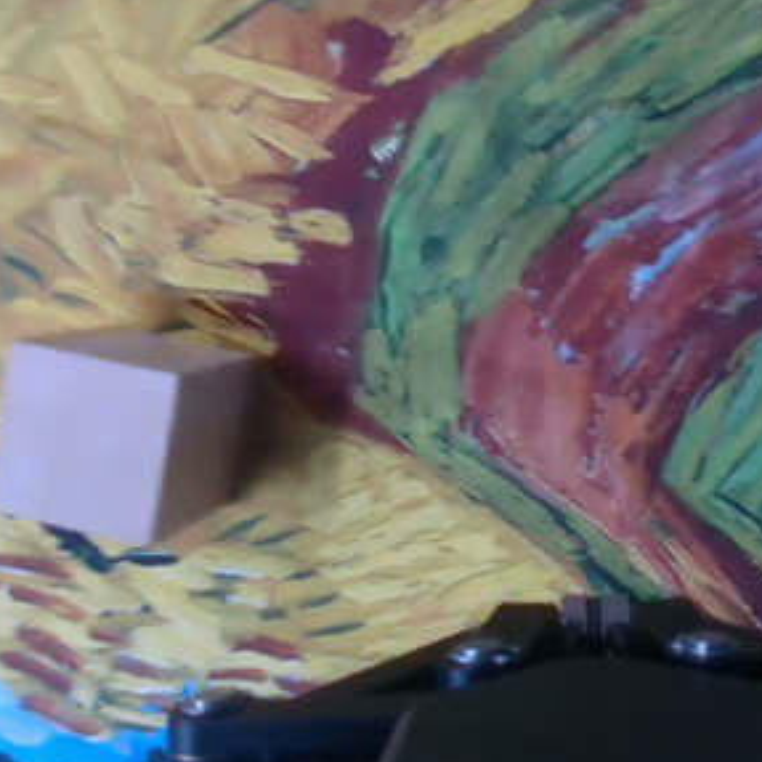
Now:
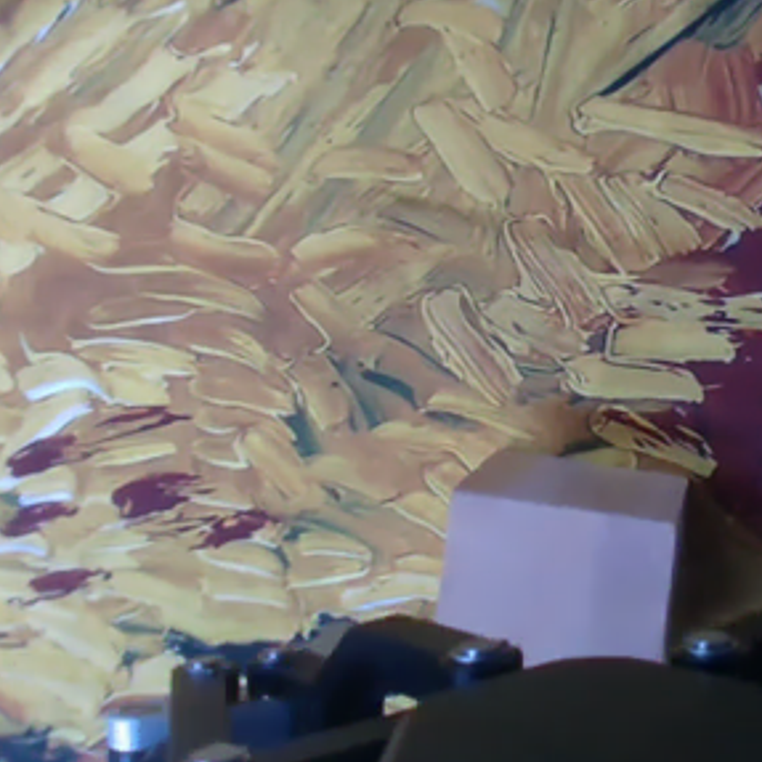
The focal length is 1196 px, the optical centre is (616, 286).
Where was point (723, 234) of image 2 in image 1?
[293, 162]
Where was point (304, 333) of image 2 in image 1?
out of view
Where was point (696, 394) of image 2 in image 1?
[263, 289]
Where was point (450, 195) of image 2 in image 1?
[80, 117]
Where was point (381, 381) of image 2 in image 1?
[17, 265]
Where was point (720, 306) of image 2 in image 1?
[286, 219]
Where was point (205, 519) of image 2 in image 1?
out of view
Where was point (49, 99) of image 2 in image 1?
out of view
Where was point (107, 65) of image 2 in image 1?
out of view
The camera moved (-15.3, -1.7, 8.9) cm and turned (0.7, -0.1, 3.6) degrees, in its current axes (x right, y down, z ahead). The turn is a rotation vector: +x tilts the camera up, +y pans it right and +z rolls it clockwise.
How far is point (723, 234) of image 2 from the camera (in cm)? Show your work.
In image 1: (293, 162)
Lens distortion: small
Corrected for the turn = (293, 162) rotated by (-0.7, 0.1, -3.6) degrees = (289, 197)
Parallax in x = 289 − 723 = -434 px
Pixels from centre = 289 − 616 = -327 px
Depth = (focal length × move right − pixels from centre × move ahead) / parallax = (1196 × (-15.3) − (-327) × 8.9) / (-434) = (-18298.8 − (-2910.3)) / (-434) = -15388.5 / (-434) = 35.5 cm
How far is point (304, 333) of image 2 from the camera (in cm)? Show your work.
In image 1: out of view, so can't triangulate
Depth ≈ 37.2 cm
